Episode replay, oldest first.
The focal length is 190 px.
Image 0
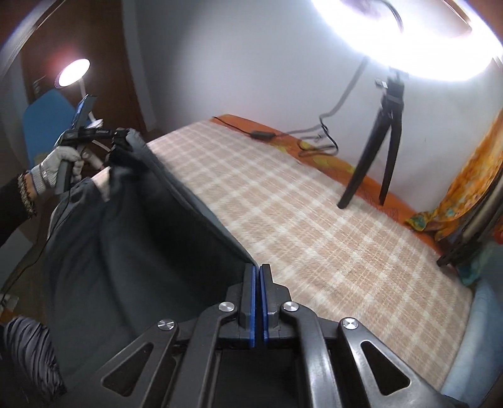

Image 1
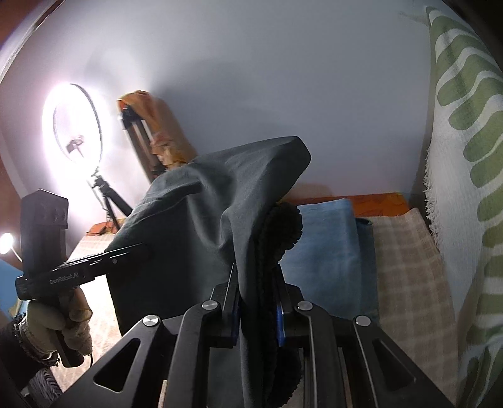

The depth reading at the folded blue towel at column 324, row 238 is 24.4 centimeters.
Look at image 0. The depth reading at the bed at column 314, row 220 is 26.6 centimeters.
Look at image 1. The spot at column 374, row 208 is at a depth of 33.2 centimeters.
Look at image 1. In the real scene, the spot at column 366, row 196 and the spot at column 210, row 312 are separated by 39.0 centimeters, point to point.
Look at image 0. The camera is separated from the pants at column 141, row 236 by 23.1 centimeters.
